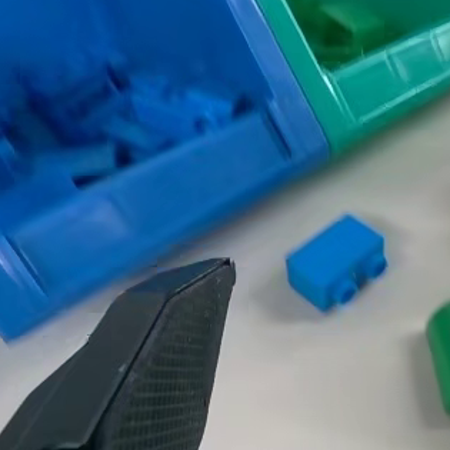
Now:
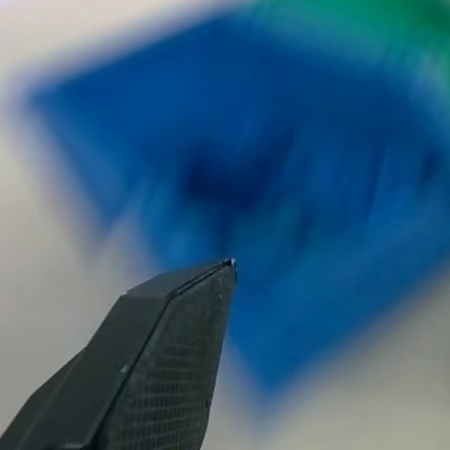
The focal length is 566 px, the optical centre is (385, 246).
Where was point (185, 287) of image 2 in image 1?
on the gripper
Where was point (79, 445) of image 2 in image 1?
on the gripper
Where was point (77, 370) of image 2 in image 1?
on the gripper
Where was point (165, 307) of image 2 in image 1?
on the gripper
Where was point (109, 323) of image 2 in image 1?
on the gripper
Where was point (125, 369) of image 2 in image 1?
on the gripper
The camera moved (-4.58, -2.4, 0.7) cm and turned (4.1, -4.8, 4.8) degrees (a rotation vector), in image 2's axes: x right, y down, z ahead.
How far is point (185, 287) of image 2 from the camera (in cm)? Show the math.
In image 1: it moves with the camera, so can't triangulate
Depth by eye ≈ 8.1 cm
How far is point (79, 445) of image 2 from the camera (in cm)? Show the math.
In image 1: it moves with the camera, so can't triangulate
Depth by eye ≈ 5.6 cm
